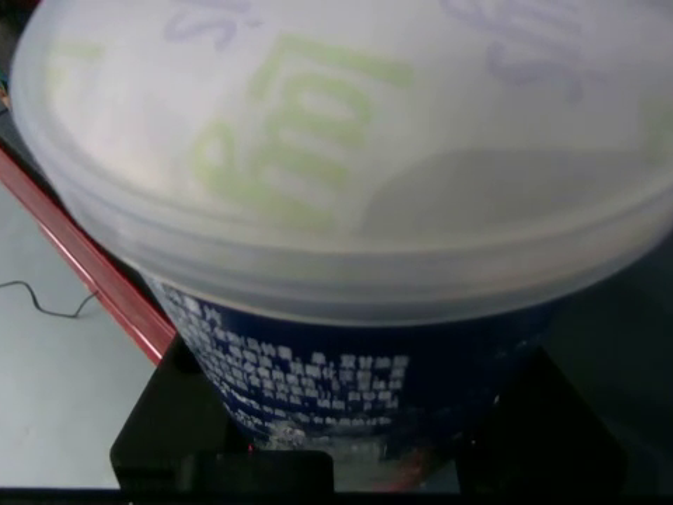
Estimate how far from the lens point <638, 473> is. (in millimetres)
248 mm.
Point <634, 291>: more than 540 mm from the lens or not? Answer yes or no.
No.
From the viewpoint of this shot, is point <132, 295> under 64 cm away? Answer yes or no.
Yes.
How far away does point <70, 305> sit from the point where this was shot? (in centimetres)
131.9 cm.
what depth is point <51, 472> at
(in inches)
43.2 in.
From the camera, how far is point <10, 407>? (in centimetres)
118.7 cm.
